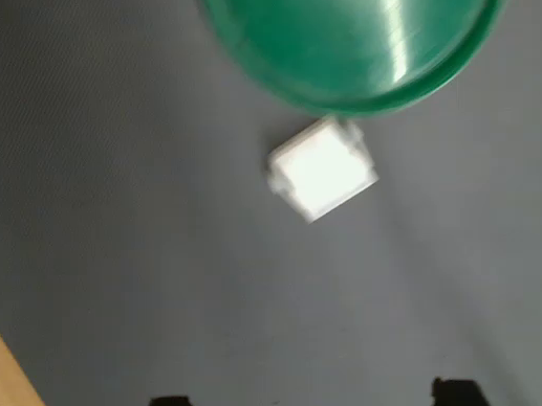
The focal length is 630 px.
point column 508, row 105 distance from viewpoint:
20.5 centimetres.
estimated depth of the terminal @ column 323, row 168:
20.0 centimetres.
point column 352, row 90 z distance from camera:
19.5 centimetres.
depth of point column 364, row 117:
20.2 centimetres.
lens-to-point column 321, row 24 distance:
18.6 centimetres.
